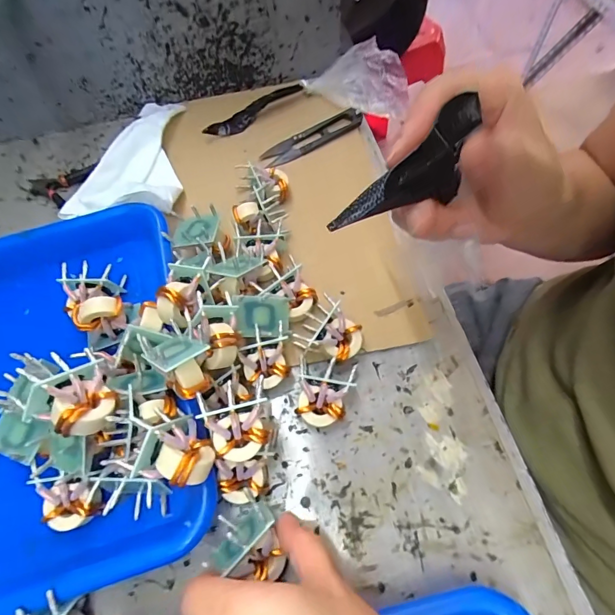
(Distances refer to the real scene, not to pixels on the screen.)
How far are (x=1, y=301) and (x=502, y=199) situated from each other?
358 mm

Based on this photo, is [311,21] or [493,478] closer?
[493,478]

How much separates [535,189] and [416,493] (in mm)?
183

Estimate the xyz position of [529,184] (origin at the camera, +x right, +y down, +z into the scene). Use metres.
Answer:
(0.115, -0.064, 0.204)

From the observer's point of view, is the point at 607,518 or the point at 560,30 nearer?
the point at 607,518

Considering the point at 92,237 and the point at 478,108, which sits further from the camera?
the point at 92,237

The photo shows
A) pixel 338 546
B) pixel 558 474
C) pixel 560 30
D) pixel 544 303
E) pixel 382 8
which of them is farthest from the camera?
pixel 560 30

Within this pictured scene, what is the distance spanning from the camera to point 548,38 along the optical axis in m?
1.141

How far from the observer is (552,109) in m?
1.287

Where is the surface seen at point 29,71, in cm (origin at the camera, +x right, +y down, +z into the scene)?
(-24.4, -20.7, 34.6)

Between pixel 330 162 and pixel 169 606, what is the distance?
35.2 cm

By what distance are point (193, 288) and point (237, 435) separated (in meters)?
0.093

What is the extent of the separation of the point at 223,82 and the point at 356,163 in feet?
0.531

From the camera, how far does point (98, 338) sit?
26.8 cm

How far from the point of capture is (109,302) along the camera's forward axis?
257mm

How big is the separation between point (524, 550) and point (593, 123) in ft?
5.138

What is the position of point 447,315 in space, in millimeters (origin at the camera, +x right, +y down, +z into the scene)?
(101, 6, 284)

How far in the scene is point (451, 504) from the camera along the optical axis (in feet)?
0.753

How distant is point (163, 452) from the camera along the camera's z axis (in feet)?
0.641

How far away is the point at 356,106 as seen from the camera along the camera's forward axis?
36.8 cm

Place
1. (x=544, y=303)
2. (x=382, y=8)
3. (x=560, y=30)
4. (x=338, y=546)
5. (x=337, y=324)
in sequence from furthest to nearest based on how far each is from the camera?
(x=560, y=30)
(x=382, y=8)
(x=544, y=303)
(x=337, y=324)
(x=338, y=546)

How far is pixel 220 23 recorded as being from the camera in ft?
1.151

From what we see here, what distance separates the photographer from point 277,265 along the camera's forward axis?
29.5cm
